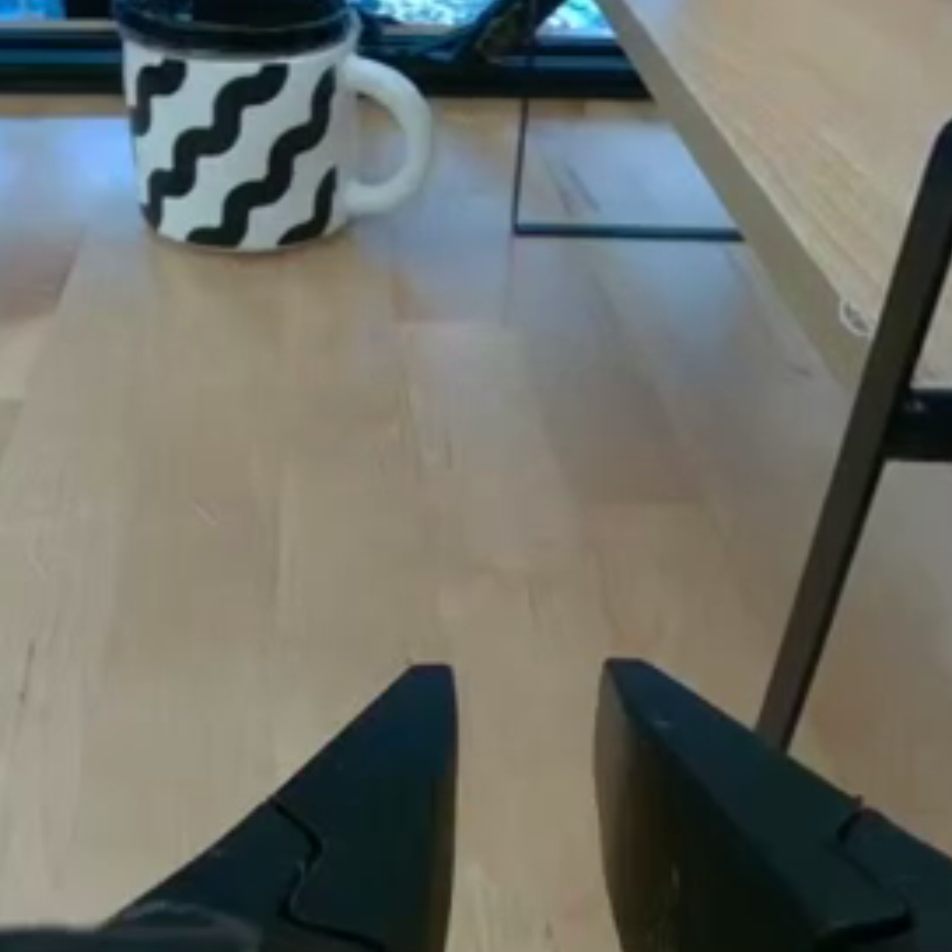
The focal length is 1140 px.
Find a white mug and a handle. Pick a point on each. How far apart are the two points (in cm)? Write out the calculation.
White mug: at (250, 75), depth ≈ 47.2 cm
Handle: at (372, 78), depth ≈ 50.0 cm
Difference in the image plane ≈ 5.1 cm
Depth difference = 50.0 - 47.2 = 2.8 cm
Straight-line distance = √(difference in the image plane² + depth difference²) = √(5.1² + 2.8²) = 5.8 cm
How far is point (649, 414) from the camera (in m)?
0.43
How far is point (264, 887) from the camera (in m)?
0.06
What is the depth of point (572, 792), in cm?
28.3
